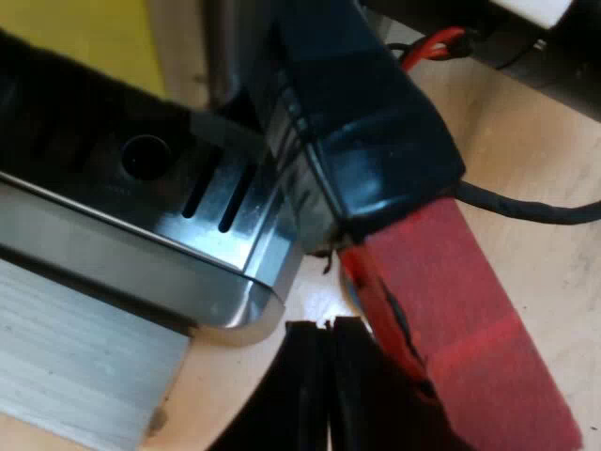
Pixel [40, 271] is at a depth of 21.9 centimeters.
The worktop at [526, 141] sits 32.6 centimeters from the camera.
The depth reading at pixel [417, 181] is 10.4 centimeters.
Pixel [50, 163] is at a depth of 22.0 centimeters.
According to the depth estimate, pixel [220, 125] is 23.3 centimeters from the camera.
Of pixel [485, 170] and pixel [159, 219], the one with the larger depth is pixel [485, 170].
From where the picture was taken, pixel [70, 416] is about 20.8 centimeters away.
